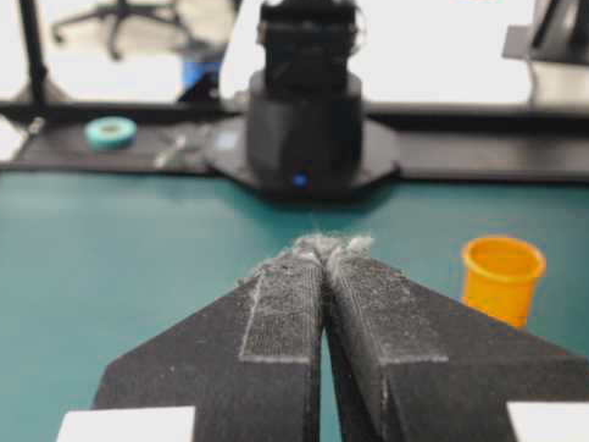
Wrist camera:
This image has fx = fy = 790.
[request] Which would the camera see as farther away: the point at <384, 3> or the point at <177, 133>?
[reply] the point at <384, 3>
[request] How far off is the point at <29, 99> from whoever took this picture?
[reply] roughly 96.7 cm
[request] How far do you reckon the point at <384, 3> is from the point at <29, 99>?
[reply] roughly 68.3 cm
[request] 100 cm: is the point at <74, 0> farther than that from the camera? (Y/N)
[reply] Y
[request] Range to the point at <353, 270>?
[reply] roughly 10.6 cm
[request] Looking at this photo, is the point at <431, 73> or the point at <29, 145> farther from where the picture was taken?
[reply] the point at <431, 73>
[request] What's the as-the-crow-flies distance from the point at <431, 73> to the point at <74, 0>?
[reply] roughly 302.2 cm
